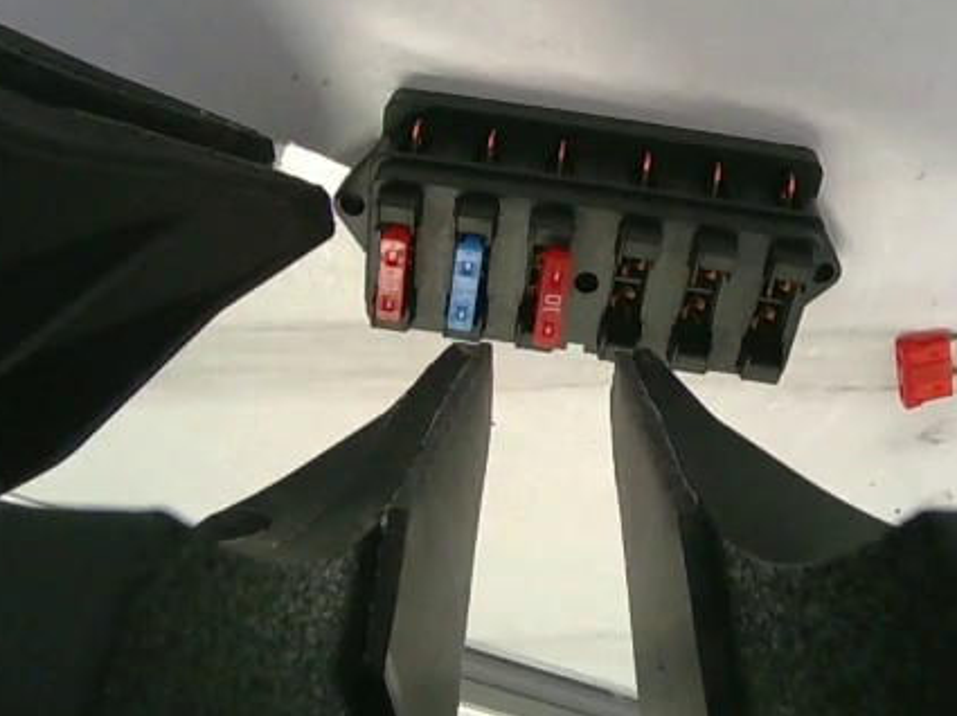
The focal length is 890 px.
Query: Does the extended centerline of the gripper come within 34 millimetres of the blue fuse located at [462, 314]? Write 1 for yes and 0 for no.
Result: 1
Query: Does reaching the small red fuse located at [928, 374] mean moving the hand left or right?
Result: Right!
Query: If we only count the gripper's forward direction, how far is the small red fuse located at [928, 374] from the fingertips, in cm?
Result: About 3.4 centimetres, forward only.
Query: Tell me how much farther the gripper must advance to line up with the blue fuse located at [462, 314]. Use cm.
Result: Roughly 2.0 centimetres.
